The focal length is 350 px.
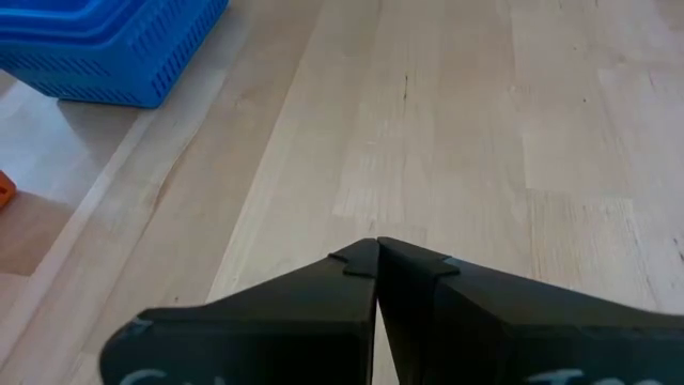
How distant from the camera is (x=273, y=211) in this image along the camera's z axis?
18.3 cm

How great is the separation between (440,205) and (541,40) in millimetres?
161

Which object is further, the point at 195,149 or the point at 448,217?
the point at 195,149

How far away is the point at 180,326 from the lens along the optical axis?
3.5cm

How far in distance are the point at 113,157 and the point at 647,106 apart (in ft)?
1.063

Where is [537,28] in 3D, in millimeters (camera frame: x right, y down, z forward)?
(141, -123, 251)

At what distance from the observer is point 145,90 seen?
217mm

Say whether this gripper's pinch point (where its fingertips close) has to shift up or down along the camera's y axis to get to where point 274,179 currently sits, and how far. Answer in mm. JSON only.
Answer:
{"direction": "up", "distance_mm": 29}

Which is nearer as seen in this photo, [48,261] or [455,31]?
[48,261]

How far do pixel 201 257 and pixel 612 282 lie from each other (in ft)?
0.623

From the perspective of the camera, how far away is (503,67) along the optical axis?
23.0 centimetres

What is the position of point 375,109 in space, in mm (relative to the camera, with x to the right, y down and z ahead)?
(19, -55, 219)

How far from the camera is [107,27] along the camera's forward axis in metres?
0.172

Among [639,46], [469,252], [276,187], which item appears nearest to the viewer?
[469,252]

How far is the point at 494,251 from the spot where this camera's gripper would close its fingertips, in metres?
0.079

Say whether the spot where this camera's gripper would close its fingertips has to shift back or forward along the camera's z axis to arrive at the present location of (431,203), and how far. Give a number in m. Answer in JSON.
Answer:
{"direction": "forward", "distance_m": 0.069}

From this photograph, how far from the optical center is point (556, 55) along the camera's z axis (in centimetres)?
23.3

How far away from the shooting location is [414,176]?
0.189m

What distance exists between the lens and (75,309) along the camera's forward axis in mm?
162

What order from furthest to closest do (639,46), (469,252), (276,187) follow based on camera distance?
(639,46) → (276,187) → (469,252)

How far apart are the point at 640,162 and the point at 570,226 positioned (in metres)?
0.061

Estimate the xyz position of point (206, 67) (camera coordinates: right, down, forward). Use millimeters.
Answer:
(-102, -95, 255)

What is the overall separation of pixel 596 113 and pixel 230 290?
0.742 feet

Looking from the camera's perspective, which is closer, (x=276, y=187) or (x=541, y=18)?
(x=276, y=187)

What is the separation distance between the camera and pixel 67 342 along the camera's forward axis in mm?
154

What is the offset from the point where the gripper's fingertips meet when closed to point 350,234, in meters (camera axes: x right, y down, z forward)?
(-0.008, 0.000, 0.063)

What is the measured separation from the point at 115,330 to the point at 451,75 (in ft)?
0.779
